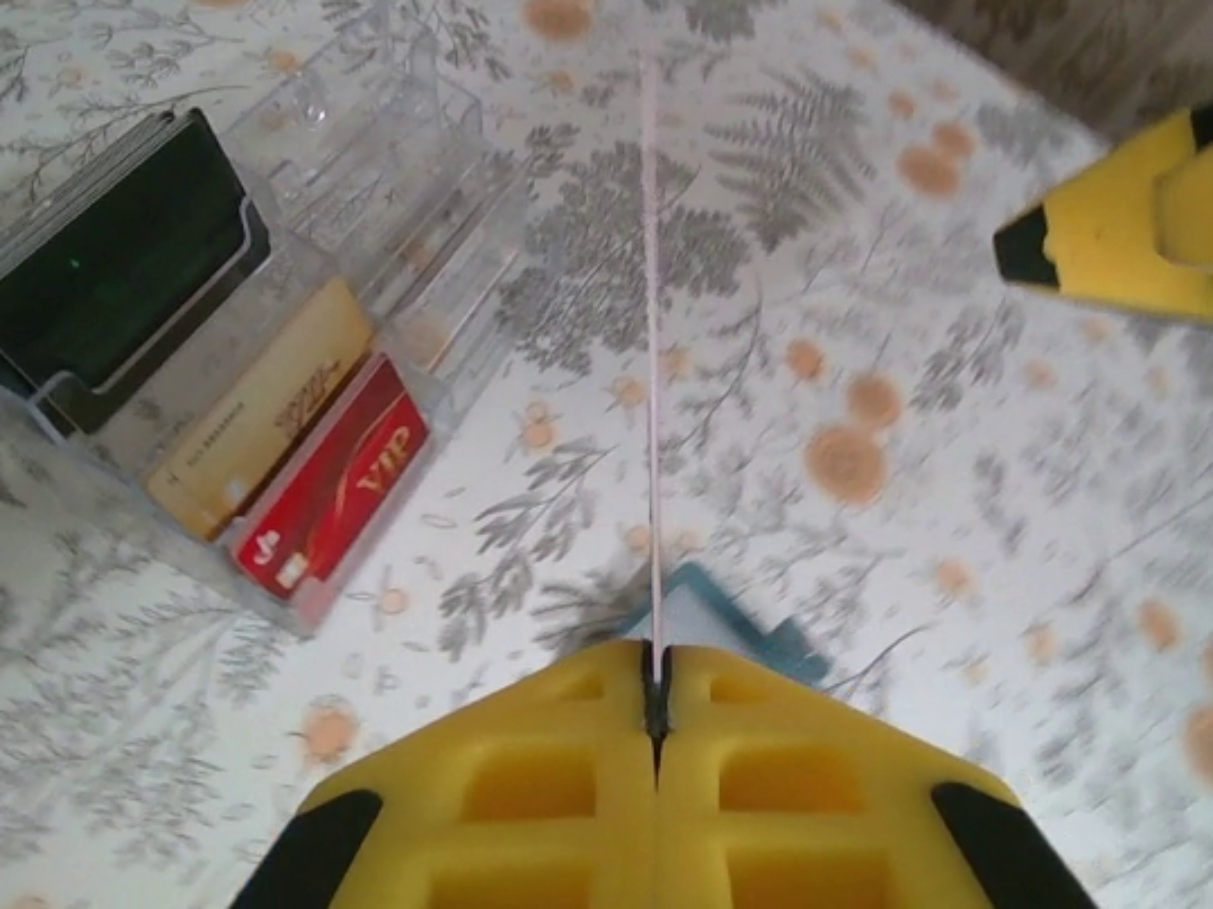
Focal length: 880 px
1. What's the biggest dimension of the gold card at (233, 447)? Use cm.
9.2 cm.
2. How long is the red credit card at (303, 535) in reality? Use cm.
8.4 cm.
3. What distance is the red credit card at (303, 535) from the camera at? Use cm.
29.2 cm.
